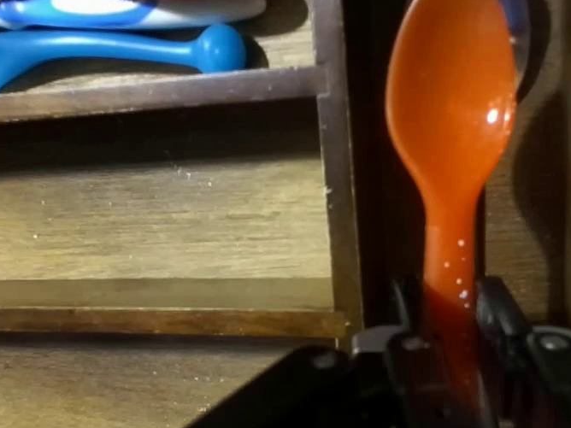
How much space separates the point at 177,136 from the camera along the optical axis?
242 millimetres

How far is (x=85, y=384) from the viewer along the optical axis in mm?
270

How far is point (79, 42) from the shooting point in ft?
0.767

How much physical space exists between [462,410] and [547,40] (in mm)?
145

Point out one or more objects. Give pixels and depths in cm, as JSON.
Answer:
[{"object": "orange spoon", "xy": [449, 92], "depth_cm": 15.5}]

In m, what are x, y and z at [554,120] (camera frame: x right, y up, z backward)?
(0.088, 0.030, -0.199)

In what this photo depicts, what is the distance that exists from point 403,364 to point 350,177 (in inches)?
2.88

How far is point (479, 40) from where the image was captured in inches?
6.07

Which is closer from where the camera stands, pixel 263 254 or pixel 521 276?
pixel 521 276

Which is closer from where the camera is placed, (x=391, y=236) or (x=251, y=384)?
(x=251, y=384)

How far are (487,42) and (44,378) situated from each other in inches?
8.91

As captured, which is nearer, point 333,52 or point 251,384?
point 251,384

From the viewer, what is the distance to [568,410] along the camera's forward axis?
9.5 centimetres

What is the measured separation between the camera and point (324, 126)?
17.9 centimetres

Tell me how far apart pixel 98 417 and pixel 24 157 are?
112 mm

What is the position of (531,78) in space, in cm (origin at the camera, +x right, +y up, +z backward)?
(8.0, 4.4, -20.0)

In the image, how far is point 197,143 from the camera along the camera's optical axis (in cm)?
24.0

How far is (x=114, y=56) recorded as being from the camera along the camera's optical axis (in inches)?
9.24
